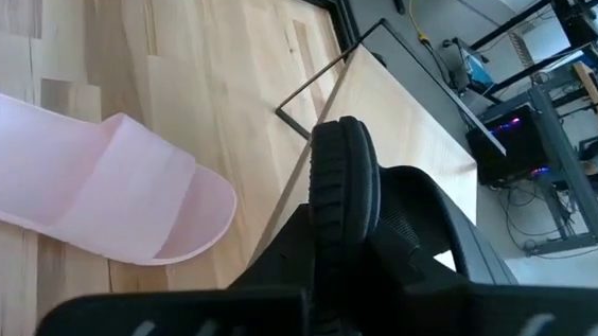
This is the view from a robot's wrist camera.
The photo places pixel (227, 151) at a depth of 38 cm.
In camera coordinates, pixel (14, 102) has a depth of 25 cm.
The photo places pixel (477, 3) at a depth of 418 cm.
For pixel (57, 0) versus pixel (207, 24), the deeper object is pixel (207, 24).
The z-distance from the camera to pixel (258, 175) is 39 cm.
